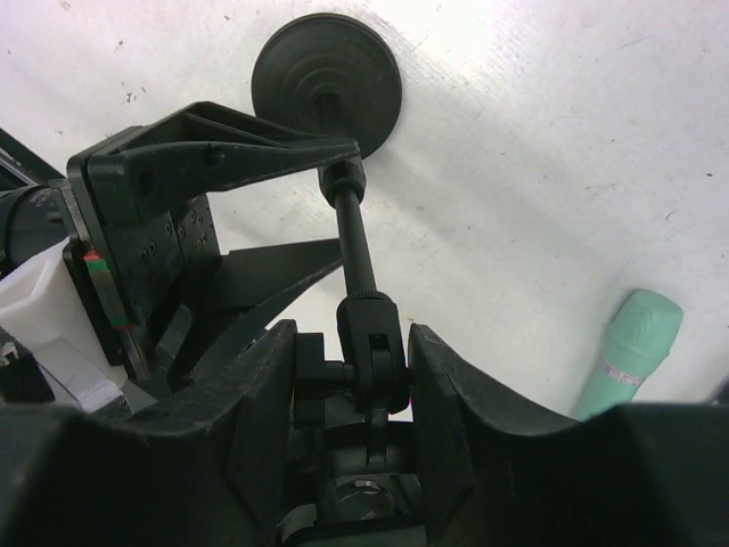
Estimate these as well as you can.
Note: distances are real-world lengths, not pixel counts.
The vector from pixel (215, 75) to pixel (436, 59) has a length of 7.1 inches.
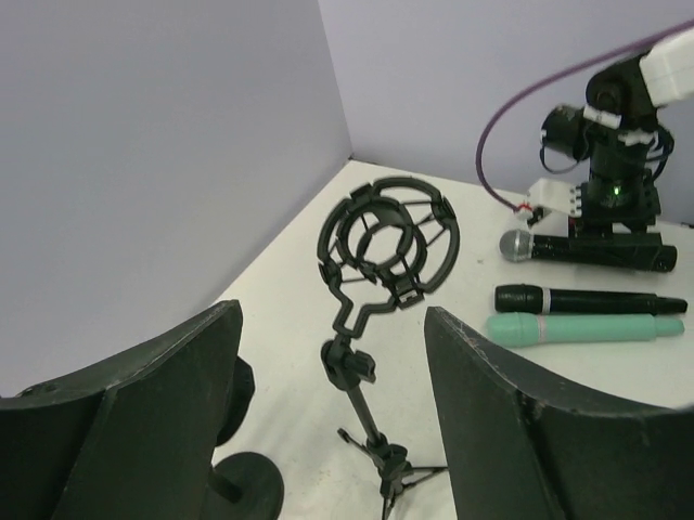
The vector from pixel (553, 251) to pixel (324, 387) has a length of 15.2 inches.
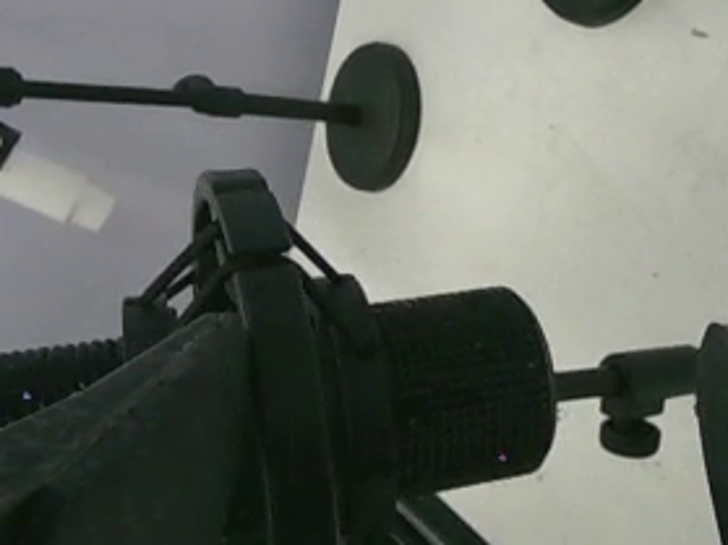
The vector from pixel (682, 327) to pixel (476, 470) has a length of 14.4 inches.
